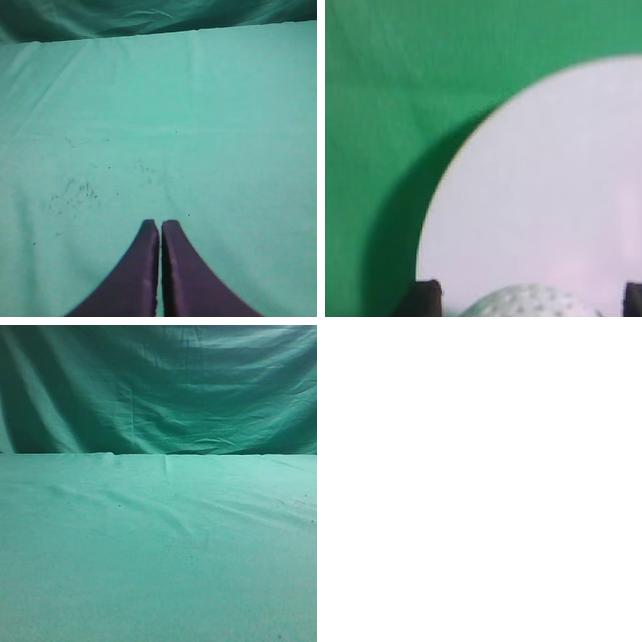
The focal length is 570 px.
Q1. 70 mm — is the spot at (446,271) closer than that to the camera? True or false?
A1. false

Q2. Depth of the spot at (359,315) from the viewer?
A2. 180 mm

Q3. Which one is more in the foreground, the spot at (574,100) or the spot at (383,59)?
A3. the spot at (574,100)

